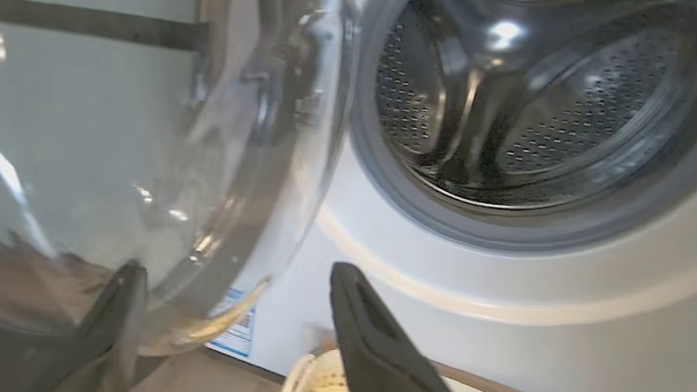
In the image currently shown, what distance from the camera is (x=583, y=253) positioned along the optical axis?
52.7 cm

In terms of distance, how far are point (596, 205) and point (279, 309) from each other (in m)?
0.373

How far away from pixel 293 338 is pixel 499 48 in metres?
0.509

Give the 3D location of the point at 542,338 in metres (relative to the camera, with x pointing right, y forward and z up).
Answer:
(0.202, 0.561, -0.153)

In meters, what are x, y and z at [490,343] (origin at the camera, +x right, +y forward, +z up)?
(0.155, 0.579, -0.166)

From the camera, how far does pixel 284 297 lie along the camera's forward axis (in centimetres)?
62.3

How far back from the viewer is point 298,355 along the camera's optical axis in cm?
66.4

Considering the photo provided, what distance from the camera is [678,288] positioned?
0.508m

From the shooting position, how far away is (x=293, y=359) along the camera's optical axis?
0.670 m

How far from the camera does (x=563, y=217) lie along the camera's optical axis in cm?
52.5

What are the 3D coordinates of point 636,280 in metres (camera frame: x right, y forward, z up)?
(0.271, 0.523, -0.082)

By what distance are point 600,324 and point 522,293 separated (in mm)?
74

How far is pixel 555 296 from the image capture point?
1.809 feet

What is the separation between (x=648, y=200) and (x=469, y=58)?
1.194 ft

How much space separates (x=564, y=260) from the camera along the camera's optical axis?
0.535m

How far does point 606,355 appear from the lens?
1.808ft
